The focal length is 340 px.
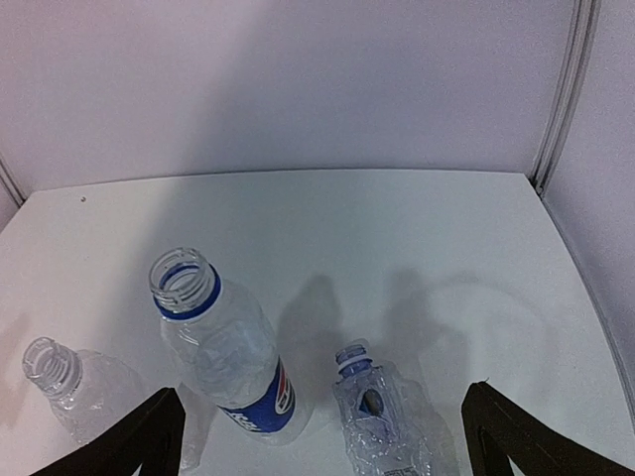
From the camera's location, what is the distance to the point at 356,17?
39.4 cm

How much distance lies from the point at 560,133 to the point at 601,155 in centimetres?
10.9

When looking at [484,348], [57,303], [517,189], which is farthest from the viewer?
[517,189]

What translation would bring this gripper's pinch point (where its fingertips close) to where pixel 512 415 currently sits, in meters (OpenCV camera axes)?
(0.048, -0.007, -0.025)

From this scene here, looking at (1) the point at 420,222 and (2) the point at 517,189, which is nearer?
(1) the point at 420,222

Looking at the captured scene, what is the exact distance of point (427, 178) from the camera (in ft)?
1.759

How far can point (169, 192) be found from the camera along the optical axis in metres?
0.557

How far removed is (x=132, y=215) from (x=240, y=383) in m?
0.475

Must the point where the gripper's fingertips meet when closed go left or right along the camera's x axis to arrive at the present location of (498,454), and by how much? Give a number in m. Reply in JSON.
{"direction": "right", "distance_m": 0.051}

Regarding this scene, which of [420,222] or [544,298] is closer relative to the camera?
[544,298]

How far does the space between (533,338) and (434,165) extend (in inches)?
13.41

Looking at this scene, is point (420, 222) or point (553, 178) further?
point (553, 178)

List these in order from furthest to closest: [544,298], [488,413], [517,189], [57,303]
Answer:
[517,189], [57,303], [544,298], [488,413]

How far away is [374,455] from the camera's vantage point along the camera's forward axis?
0.252 metres

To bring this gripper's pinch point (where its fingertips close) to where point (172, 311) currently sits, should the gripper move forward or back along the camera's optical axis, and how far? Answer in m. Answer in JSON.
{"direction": "forward", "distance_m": 0.033}

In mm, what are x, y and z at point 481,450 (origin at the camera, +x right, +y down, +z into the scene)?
(48, 63, 78)

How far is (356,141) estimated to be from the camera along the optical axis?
0.536 m

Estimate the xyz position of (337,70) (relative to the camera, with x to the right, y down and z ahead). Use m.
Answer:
(0.028, -0.241, 0.452)

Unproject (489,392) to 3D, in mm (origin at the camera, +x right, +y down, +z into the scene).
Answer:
(49, 44, 81)

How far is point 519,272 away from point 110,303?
21.54 inches

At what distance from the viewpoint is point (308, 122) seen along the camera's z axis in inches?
20.32

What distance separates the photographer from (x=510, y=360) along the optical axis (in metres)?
0.309

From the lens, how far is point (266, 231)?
0.471 metres

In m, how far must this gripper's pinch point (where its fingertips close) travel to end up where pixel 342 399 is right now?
0.232

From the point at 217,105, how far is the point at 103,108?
0.737 ft

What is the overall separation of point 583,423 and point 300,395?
1.006 ft

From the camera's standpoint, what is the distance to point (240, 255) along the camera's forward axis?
442mm
